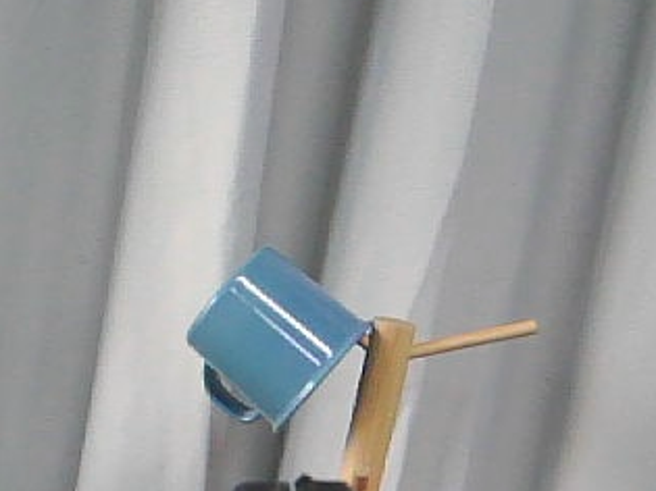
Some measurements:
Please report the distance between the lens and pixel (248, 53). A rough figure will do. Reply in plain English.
Maybe 62 cm.
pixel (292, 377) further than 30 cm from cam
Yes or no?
yes
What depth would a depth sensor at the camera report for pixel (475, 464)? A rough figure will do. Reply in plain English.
67 cm from the camera.
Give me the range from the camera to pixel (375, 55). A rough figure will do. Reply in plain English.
The camera is 64 cm from pixel (375, 55).
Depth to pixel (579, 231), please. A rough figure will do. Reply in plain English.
66 cm or so.
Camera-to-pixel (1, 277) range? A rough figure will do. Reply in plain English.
Around 66 cm.
